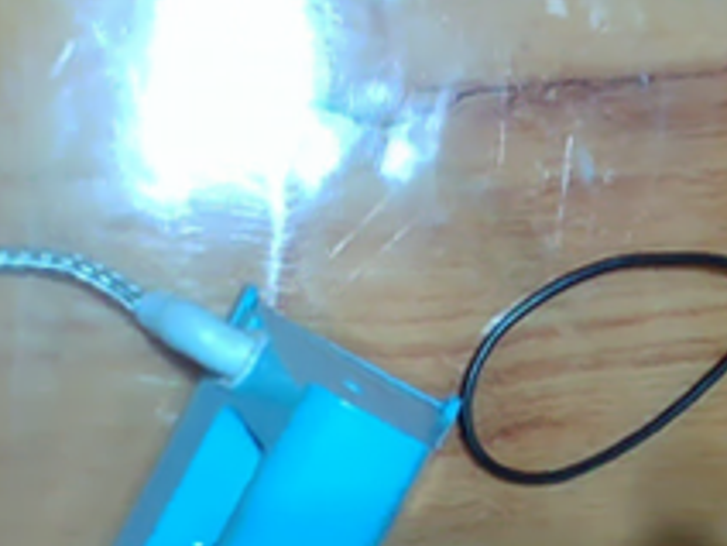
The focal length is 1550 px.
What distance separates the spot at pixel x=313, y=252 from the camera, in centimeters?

42.6

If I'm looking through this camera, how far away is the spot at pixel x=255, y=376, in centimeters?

37.3

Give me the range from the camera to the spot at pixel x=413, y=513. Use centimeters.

42.7

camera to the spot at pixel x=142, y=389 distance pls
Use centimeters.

42.1

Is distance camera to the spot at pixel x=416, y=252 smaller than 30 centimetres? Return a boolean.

False

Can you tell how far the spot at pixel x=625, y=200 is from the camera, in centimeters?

43.3

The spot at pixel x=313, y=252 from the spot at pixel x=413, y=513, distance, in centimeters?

7.7

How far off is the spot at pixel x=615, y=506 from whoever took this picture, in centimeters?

43.1

